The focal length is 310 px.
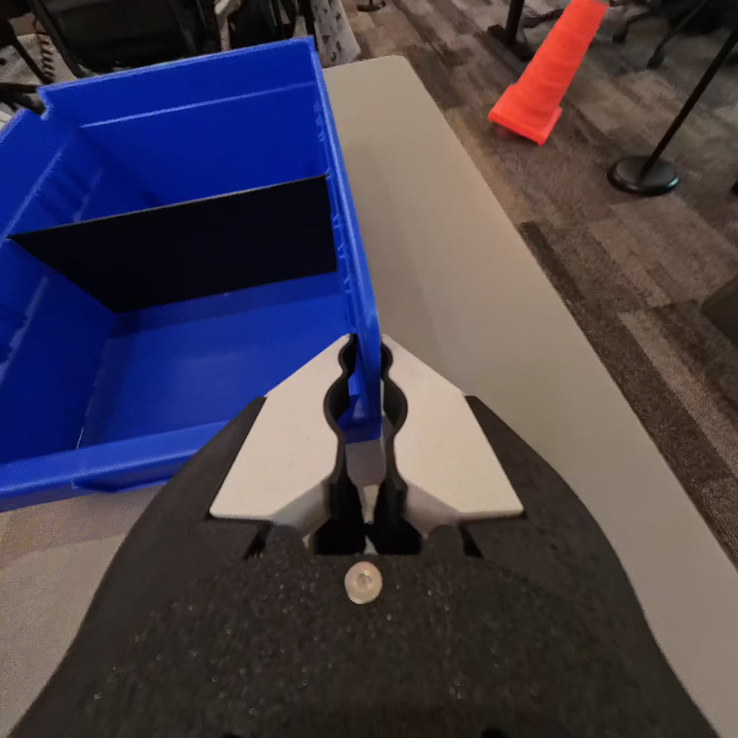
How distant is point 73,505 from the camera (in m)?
0.18

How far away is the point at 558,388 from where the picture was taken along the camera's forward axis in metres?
0.19

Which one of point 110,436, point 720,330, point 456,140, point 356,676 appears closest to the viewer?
point 356,676

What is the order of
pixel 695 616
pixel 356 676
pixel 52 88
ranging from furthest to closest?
pixel 52 88 > pixel 695 616 > pixel 356 676

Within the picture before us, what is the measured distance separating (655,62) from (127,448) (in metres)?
2.84

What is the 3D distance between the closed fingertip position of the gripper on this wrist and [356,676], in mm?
125

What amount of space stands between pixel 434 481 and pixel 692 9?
3.23 m

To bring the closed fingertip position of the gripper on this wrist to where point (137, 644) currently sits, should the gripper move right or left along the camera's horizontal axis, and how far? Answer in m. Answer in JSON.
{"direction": "left", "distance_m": 0.031}

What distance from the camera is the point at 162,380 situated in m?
0.22

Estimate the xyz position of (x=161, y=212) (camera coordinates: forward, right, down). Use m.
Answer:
(0.187, -0.126, -0.095)

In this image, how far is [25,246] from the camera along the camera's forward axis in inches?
7.57

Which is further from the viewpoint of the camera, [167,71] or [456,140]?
[456,140]

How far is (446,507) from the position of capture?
64 mm

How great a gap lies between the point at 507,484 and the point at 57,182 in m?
0.34

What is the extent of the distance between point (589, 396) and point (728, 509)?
920mm

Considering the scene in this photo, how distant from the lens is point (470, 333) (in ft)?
0.70

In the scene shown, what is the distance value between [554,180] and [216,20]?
167.3 centimetres

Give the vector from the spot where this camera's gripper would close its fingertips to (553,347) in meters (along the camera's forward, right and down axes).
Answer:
(0.050, 0.122, 0.001)

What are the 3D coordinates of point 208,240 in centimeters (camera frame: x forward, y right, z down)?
(20.8, -10.8, -8.6)

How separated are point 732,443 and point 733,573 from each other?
3.227ft

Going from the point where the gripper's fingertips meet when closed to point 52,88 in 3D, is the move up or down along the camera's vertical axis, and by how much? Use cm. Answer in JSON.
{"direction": "up", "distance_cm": 19.4}

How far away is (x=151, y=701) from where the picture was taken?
0.127ft

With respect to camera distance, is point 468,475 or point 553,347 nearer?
point 468,475

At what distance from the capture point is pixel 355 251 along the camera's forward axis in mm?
118

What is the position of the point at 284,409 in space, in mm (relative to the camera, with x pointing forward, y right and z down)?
(91, -25, 12)

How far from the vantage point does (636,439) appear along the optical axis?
0.17 meters

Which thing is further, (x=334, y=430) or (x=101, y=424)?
(x=101, y=424)
